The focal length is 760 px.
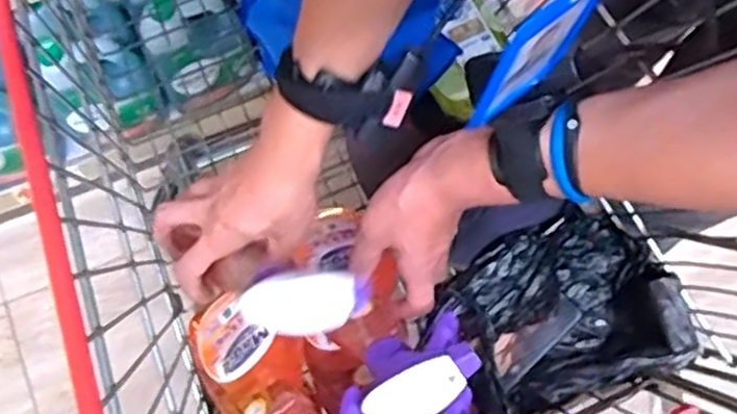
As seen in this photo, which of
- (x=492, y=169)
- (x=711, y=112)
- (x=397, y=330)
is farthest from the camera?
(x=397, y=330)

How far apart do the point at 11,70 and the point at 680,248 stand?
557mm

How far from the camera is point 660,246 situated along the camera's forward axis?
0.711 meters

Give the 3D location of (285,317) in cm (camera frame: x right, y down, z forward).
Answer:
(-5.5, 7.3, 50.2)

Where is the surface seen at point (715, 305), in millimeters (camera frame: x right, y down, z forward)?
(300, 85, 682)

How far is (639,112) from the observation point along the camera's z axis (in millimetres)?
422

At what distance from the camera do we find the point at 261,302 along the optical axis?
19.71 inches

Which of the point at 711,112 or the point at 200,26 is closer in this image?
the point at 711,112

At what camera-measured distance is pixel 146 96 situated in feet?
3.361

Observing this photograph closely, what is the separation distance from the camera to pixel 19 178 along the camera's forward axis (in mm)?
1068

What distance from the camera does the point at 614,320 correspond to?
738mm

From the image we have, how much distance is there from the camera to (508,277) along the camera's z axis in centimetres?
73.9

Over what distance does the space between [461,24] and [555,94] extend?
0.285 m

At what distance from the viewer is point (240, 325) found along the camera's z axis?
66.2 centimetres

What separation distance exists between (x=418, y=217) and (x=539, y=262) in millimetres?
240

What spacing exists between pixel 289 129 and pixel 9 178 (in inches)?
29.07

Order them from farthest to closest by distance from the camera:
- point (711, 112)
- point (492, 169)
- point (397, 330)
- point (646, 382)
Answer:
point (646, 382)
point (397, 330)
point (492, 169)
point (711, 112)

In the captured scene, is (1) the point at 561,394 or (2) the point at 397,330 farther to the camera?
(1) the point at 561,394

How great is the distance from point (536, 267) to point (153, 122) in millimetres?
630

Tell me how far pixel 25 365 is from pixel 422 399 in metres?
0.878

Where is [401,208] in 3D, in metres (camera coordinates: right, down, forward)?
(0.023, 0.001, 0.537)

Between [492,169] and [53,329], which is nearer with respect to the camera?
[492,169]

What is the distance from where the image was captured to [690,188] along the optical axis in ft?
1.313
